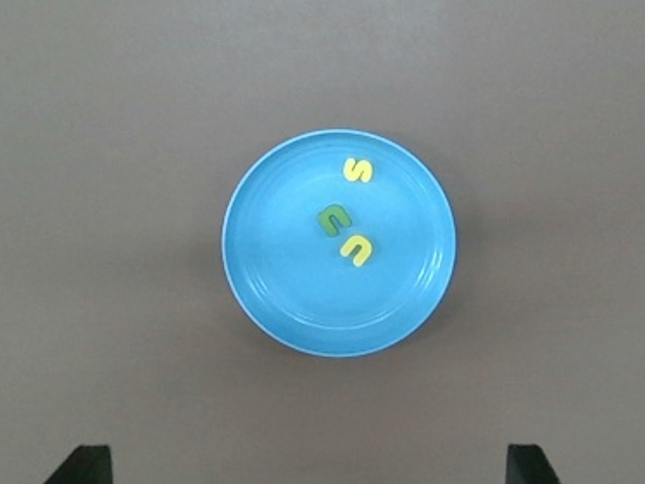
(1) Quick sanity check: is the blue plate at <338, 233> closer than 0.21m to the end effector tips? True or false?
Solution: False.
